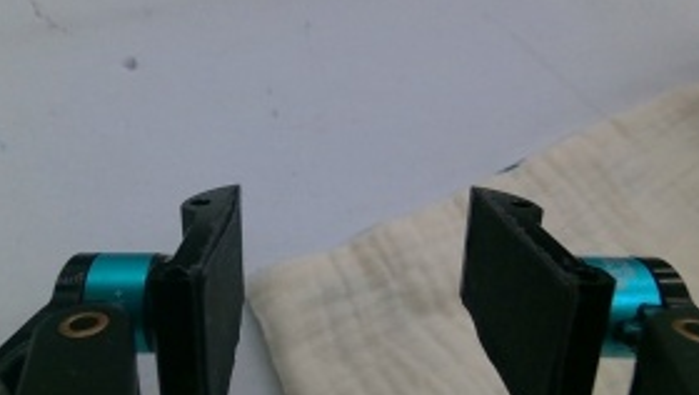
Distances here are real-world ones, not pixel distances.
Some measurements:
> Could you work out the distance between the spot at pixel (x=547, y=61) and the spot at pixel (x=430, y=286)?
16.6 cm
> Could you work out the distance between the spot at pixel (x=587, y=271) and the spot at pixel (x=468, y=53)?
21.3 cm
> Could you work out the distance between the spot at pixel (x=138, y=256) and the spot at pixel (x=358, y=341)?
9.5 cm
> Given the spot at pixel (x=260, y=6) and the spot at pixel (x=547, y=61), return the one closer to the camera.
the spot at pixel (x=260, y=6)
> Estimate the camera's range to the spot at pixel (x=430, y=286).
18.3 cm
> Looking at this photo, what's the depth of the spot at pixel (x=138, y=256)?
8.1 cm
